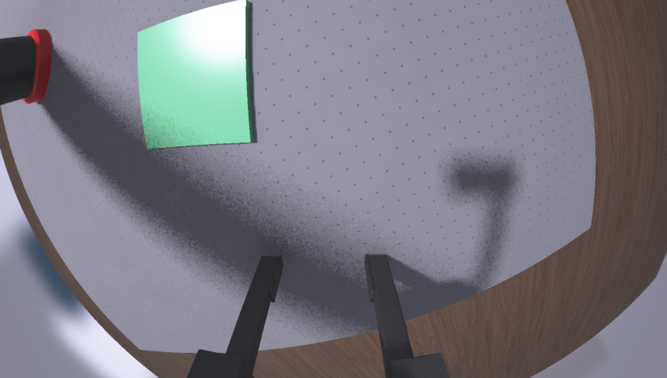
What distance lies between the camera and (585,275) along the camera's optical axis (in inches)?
53.82

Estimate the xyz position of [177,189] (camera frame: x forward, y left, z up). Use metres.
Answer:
(0.165, 0.118, 0.000)

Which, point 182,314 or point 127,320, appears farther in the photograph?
point 127,320

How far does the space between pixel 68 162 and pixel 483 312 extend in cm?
216.3

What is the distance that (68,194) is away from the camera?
180 millimetres

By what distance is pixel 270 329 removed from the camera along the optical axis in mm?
222

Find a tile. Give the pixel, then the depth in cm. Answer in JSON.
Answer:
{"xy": [197, 78], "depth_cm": 12.9}

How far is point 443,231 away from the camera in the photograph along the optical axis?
16.6cm

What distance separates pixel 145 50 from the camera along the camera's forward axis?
0.12 metres

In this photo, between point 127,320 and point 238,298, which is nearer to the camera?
point 238,298

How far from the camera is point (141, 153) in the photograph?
6.12 inches

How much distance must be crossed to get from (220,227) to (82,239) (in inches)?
9.65

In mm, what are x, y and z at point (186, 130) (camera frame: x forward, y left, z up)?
(142, 96, 38)

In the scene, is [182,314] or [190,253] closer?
[190,253]

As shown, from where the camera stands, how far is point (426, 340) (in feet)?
5.34

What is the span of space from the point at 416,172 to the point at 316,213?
0.230 feet

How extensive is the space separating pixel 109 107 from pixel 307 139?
0.569ft

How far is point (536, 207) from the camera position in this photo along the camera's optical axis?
155 mm
